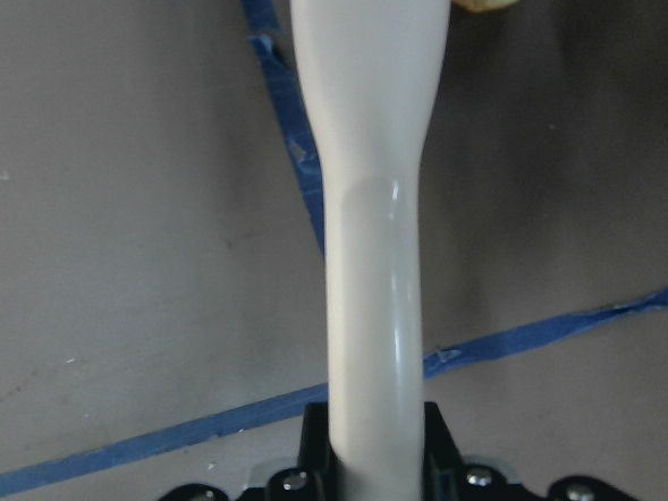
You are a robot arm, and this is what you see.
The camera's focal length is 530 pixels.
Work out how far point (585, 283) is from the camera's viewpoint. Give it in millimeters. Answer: around 191 mm
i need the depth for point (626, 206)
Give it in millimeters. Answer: around 185 mm
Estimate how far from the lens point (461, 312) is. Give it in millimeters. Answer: around 196 mm
